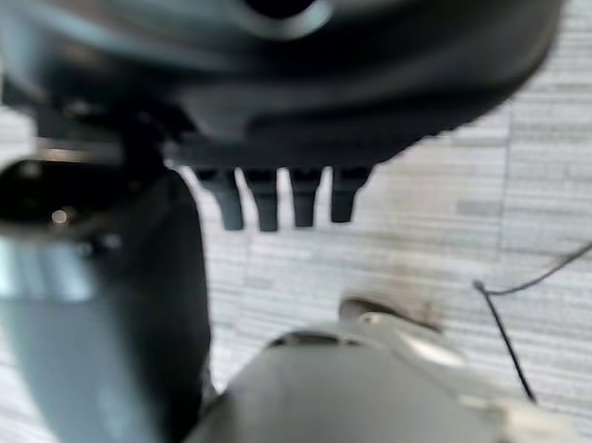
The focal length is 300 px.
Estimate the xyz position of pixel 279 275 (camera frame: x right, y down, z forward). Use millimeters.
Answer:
(-32, 110, 611)

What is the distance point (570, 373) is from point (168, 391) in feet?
2.224

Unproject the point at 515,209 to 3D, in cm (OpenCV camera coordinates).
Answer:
(38.3, -2.1, 52.1)

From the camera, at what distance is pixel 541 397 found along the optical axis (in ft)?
1.628

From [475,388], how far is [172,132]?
14.4cm

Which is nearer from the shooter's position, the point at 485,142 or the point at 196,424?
the point at 196,424

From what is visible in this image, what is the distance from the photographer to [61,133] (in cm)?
5.7

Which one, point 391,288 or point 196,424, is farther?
point 391,288

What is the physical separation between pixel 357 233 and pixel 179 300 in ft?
1.727

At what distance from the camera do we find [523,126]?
52.8cm

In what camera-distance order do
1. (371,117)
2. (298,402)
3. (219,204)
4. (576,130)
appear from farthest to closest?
(576,130) → (219,204) → (298,402) → (371,117)

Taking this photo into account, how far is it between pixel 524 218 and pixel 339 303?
0.358m

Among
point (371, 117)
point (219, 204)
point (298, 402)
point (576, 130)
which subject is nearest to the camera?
point (371, 117)

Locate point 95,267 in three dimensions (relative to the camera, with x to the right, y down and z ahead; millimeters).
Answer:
(-36, 8, 55)

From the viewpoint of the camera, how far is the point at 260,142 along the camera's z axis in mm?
70

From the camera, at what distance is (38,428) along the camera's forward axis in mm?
750

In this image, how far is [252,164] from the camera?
0.082 m

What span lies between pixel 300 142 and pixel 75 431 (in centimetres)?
8.3

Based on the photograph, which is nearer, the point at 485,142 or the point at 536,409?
the point at 536,409

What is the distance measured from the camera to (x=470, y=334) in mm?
526

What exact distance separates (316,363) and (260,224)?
78mm

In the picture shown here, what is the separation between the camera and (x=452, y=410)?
9.7 centimetres

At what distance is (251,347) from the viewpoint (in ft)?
2.035
